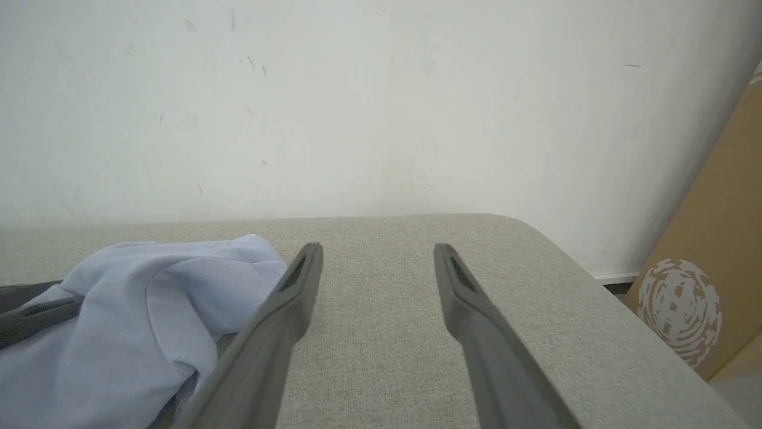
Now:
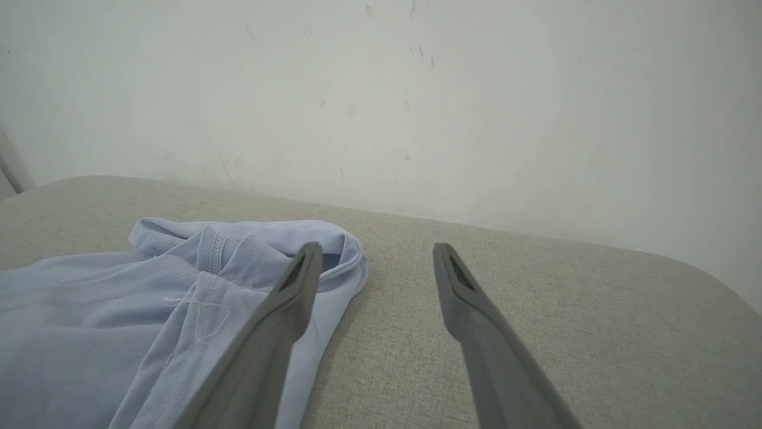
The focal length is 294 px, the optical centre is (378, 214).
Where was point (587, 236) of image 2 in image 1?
[437, 209]
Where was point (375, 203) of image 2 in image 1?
[244, 213]
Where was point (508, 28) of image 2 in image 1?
[326, 36]
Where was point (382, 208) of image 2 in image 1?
[252, 217]
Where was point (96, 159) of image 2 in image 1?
out of view
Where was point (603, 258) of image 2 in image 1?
[433, 223]
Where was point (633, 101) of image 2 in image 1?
[441, 92]
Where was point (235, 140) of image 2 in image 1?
[69, 171]
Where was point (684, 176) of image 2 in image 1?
[494, 147]
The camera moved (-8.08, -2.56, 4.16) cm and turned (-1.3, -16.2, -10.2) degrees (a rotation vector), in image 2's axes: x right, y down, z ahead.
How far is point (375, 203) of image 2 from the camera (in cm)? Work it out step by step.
Match in image 1: (244, 213)
Lens distortion: small
Corrected for the turn = (244, 213) rotated by (1.3, 16.2, 10.2) degrees = (337, 192)
Disparity in x = 337 - 375 = -38 px
Pixels from centre = 337 - 378 = -41 px
Depth = (focal length · move right - pixels from centre · move ahead) / disparity = (294 · (-8.08) - (-41) · 4.16) / (-38) = (-2375.52 - (-170.56)) / (-38) = -2204.96 / (-38) = 58.0 cm
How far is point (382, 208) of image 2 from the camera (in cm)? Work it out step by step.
Match in image 1: (252, 217)
Lens distortion: small
Corrected for the turn = (252, 217) rotated by (1.3, 16.2, 10.2) degrees = (343, 197)
Disparity in x = 343 - 382 = -39 px
Pixels from centre = 343 - 378 = -35 px
Depth = (focal length · move right - pixels from centre · move ahead) / disparity = (294 · (-8.08) - (-35) · 4.16) / (-39) = (-2375.52 - (-145.6)) / (-39) = -2229.92 / (-39) = 57.2 cm
